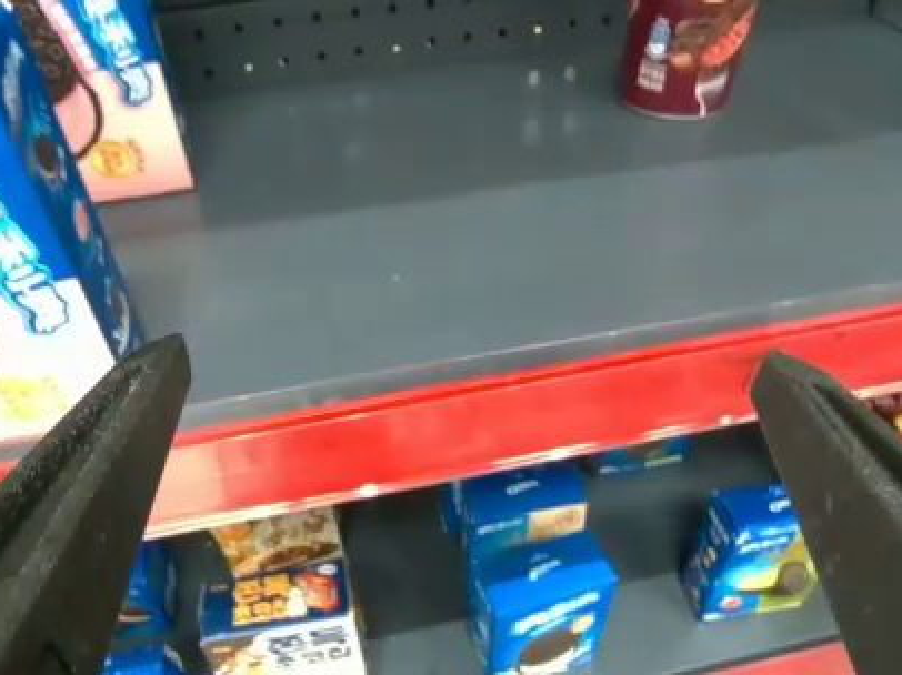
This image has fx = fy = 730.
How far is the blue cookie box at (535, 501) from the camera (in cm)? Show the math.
Actual size ≈ 9.7 cm
Edges: (462, 522), (582, 488)
Apparent size = √((582 − 462)² + (522 − 488)²) = 125 px
Distance = focal length × actual size ÷ apparent size = 730 × 9.7 ÷ 125 = 56.6 cm
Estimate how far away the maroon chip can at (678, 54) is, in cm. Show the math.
Actual size ≈ 6.0 cm
Edges: (624, 47), (737, 63)
Apparent size = √((737 − 624)² + (63 − 47)²) = 114 px
Distance = focal length × actual size ÷ apparent size = 730 × 6.0 ÷ 114 = 38.4 cm
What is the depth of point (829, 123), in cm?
39.2
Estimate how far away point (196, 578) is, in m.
0.653
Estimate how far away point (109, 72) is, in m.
0.339
